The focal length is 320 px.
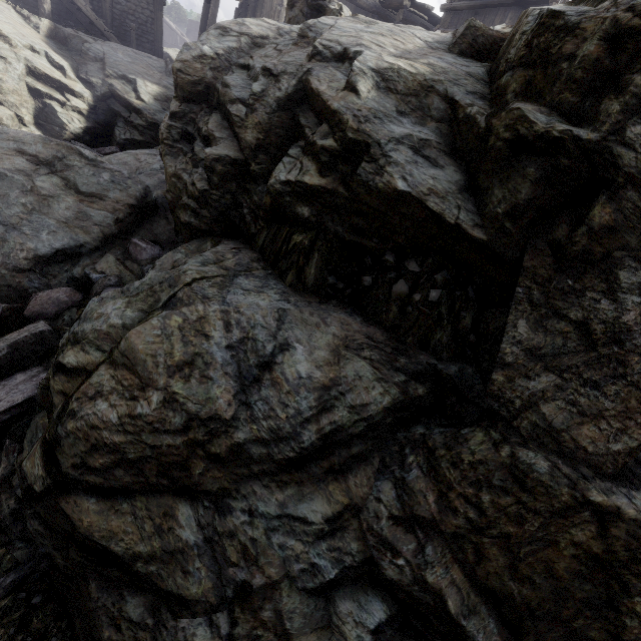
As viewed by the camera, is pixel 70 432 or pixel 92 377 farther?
pixel 92 377

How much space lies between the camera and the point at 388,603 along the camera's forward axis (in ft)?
8.71

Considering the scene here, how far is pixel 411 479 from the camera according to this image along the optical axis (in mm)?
2834

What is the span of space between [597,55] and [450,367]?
8.56ft

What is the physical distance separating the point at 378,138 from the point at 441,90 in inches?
41.0

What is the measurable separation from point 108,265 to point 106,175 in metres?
2.08

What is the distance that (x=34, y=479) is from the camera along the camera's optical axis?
2.68m

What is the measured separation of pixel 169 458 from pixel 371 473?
1730 millimetres

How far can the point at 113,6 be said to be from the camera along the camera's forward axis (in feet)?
54.8

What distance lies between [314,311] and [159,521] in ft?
7.45

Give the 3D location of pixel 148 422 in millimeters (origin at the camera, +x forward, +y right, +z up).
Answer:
(2525, -1353, -801)

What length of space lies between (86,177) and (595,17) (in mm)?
7942

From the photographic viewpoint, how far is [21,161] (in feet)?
20.2

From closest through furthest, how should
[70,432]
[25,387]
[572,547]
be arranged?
[572,547] → [70,432] → [25,387]

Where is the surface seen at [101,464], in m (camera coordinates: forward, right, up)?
(2.51, -1.71, -1.12)

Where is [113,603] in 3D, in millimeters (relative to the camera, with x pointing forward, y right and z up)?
(2604, -1680, -2298)

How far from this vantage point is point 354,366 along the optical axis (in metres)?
3.04

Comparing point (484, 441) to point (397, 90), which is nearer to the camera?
point (484, 441)

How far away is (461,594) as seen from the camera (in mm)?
2422

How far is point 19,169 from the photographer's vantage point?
20.0 feet

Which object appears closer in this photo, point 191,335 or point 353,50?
point 191,335

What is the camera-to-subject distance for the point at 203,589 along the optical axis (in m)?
2.44

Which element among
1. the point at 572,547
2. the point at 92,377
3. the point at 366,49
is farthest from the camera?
the point at 366,49
